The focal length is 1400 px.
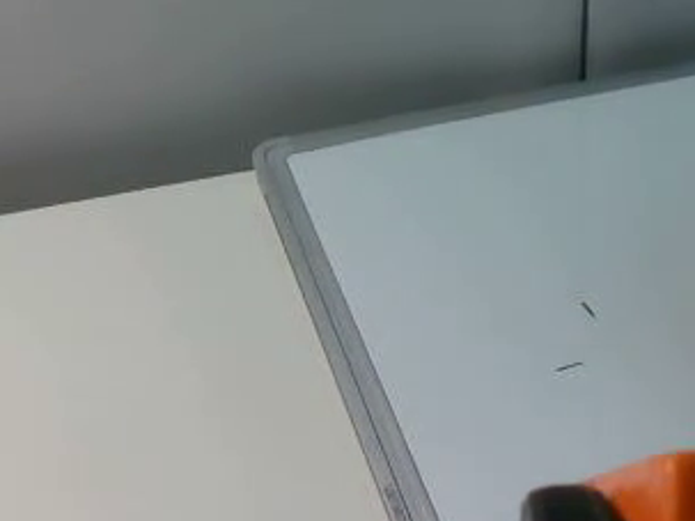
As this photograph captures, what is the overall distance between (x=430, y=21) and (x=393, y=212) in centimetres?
13.7

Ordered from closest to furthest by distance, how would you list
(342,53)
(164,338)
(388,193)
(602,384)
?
1. (602,384)
2. (164,338)
3. (388,193)
4. (342,53)

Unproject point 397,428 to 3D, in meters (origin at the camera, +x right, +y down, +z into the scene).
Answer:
(0.022, 0.072, 0.607)

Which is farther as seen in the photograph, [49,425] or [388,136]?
[388,136]

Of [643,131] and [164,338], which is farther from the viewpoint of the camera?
[643,131]

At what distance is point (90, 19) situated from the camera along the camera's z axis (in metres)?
0.766

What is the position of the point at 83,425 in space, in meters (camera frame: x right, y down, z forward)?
(-0.116, 0.073, 0.630)

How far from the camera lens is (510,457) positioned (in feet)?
1.926

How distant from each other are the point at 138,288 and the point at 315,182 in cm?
11.7

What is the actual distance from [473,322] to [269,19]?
23.3cm

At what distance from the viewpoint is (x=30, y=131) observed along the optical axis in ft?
2.620

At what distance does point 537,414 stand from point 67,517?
0.201m

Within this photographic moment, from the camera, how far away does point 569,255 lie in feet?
2.279

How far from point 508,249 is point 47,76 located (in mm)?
276

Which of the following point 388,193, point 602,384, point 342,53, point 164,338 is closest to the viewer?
point 602,384

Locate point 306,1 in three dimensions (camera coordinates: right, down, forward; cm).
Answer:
(-2.3, -14.6, 78.6)

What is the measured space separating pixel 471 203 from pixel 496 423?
0.167 m

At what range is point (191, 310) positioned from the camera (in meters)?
0.691

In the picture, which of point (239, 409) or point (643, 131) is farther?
point (643, 131)

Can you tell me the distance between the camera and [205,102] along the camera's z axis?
2.658ft

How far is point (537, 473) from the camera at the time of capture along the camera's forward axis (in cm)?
57.8

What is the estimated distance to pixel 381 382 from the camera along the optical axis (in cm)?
63.1

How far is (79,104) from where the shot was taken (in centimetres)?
79.4
